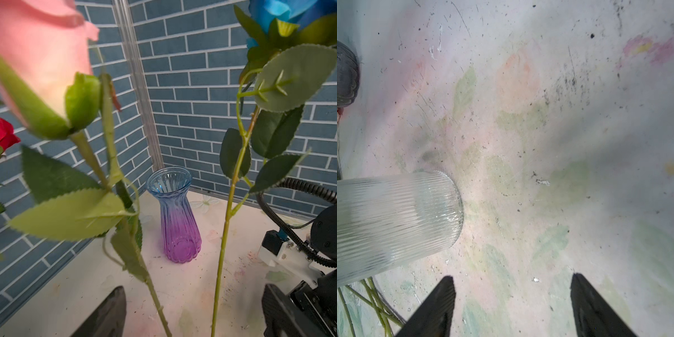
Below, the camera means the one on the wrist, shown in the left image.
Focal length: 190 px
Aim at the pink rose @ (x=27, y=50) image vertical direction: up
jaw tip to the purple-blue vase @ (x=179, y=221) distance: 34.6 cm
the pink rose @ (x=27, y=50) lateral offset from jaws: 6.6 cm to the left
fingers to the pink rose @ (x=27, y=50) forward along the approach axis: 2.7 cm
